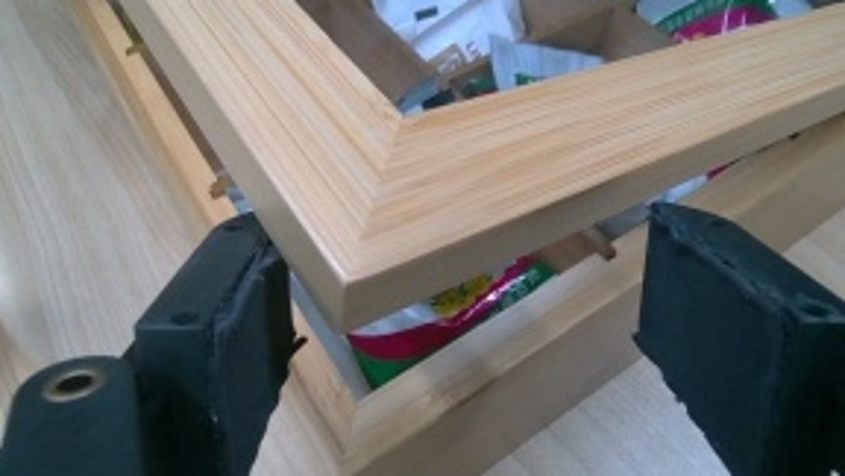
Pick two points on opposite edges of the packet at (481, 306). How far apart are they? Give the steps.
Actual size ≈ 5.7 cm
Edges: (358, 363), (553, 274)
Size in pixels = √((553 - 358)² + (363 - 274)²) = 214 px
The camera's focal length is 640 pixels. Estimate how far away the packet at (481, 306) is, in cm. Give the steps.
Distance = focal length · actual size / size in pixels = 640 · 5.7 / 214 = 17.0 cm
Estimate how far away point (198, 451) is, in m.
0.069
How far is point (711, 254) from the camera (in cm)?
8.1
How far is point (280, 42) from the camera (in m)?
0.113
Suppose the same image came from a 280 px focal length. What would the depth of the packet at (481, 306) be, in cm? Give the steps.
Distance = focal length · actual size / size in pixels = 280 · 5.7 / 214 = 7.5 cm
